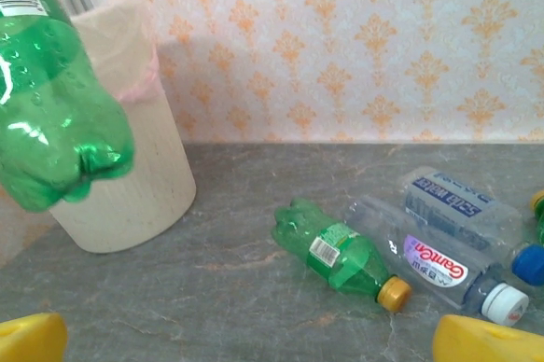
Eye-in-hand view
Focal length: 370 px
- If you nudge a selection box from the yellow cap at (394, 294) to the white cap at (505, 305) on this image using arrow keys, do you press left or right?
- Right
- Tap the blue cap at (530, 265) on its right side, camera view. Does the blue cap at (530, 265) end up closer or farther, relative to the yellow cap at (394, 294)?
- Closer
